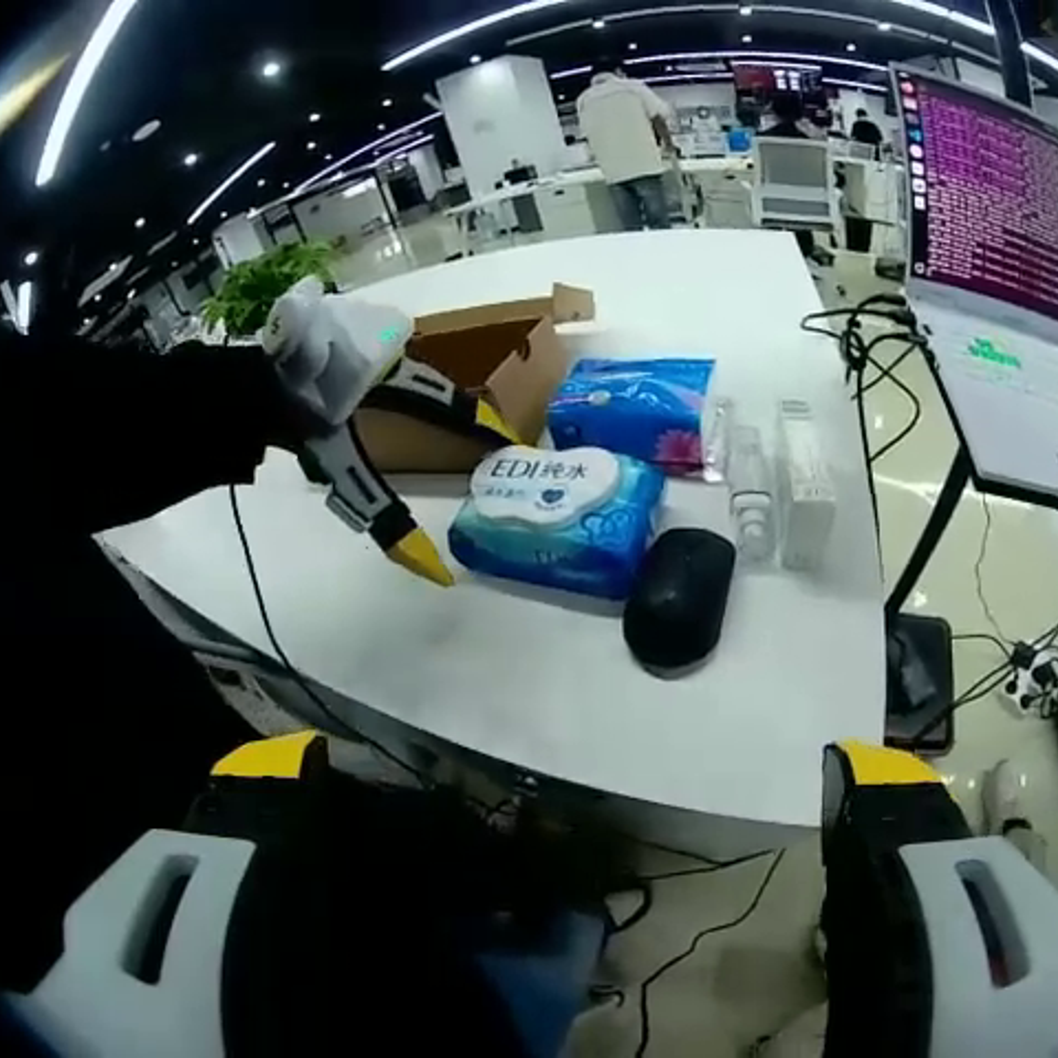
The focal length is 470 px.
The black mouse is approximately 5.6 cm in width.
From where the picture was taken, the plant is about 78.6 cm away.
